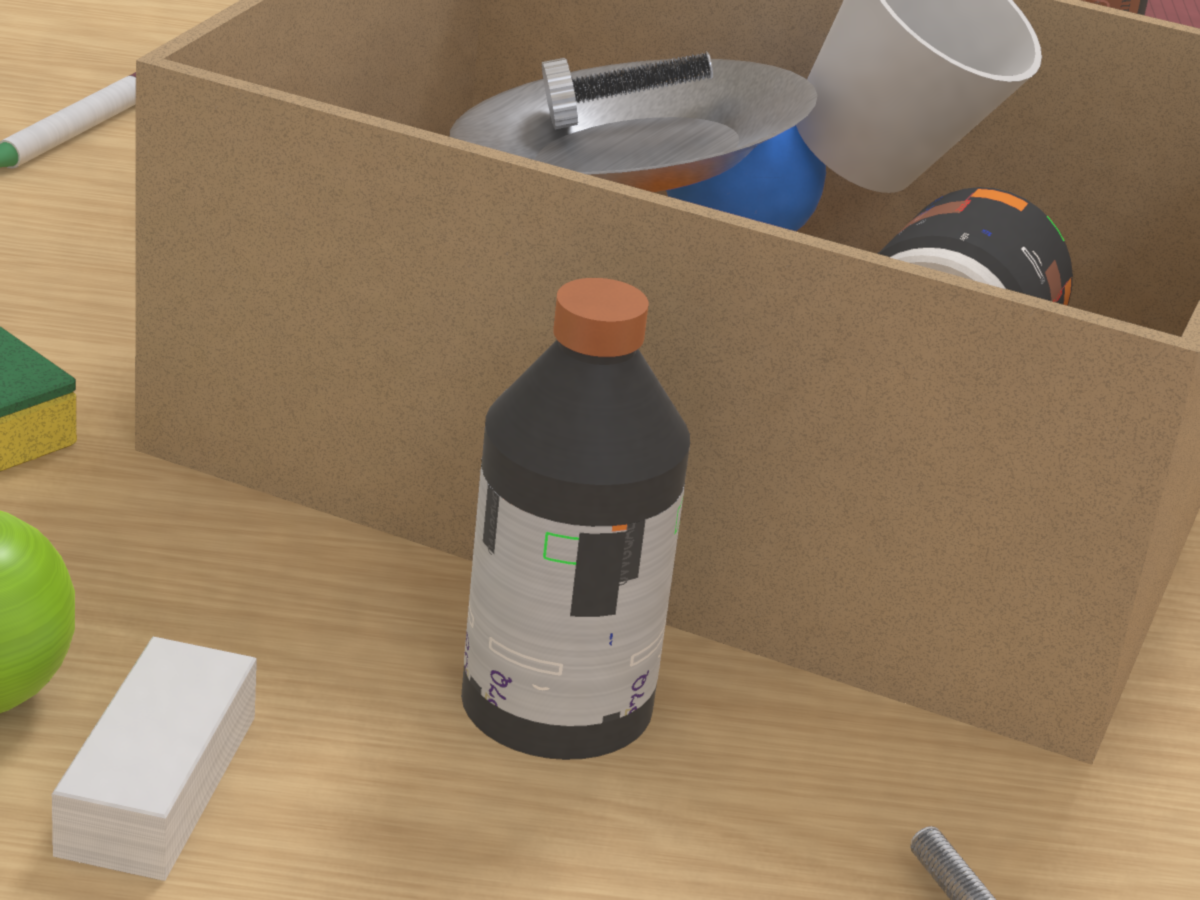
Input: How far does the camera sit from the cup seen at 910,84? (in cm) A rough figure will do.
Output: 99
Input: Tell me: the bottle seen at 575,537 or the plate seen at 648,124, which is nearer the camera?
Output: bottle
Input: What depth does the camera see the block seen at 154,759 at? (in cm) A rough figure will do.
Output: 78
